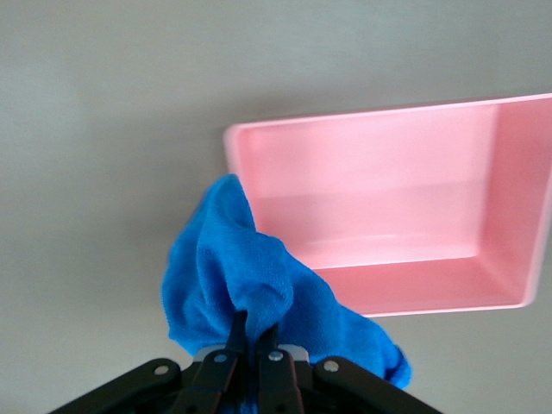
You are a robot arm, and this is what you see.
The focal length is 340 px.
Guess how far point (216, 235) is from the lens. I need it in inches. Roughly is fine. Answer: Around 6 in.
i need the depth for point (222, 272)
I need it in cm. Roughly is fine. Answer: Around 16 cm.
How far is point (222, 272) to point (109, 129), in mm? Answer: Around 353 mm.
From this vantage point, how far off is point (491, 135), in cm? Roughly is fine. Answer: Around 41 cm.
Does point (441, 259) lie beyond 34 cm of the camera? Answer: Yes.
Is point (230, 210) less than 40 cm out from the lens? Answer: Yes.
